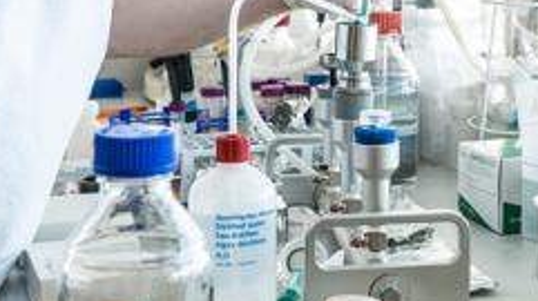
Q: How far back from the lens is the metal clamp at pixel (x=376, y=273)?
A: 1.5 metres.
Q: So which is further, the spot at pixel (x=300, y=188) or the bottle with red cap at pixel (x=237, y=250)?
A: The spot at pixel (x=300, y=188).
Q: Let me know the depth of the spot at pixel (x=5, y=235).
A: 1.6 metres.
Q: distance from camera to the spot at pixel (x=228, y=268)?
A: 1.4 metres.
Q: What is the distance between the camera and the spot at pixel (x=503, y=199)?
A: 1.7 metres.
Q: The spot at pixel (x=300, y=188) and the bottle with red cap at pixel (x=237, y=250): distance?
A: 0.4 metres.
